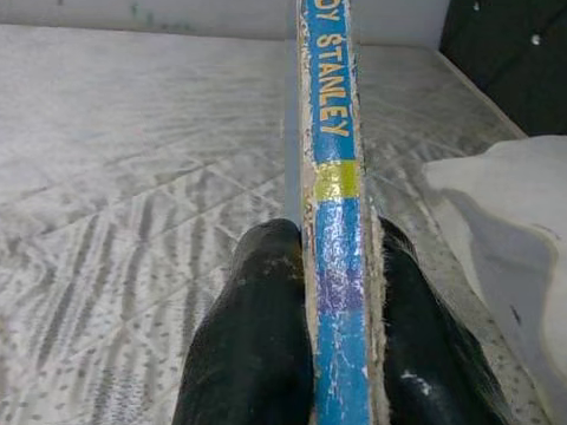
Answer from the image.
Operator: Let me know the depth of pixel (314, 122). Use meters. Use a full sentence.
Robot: The camera sees pixel (314, 122) at a depth of 0.079 m.
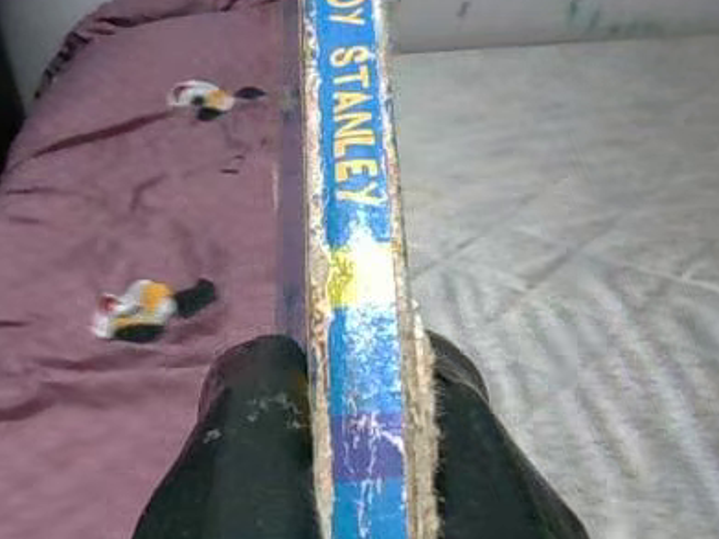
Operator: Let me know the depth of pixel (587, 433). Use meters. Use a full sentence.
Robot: The camera sees pixel (587, 433) at a depth of 0.566 m.
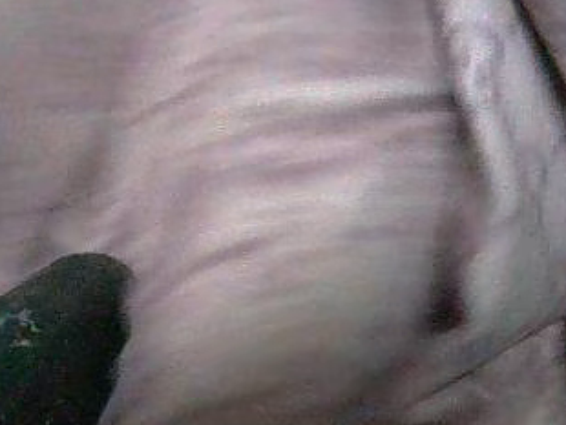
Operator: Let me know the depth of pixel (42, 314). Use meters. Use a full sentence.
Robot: The camera sees pixel (42, 314) at a depth of 0.080 m.
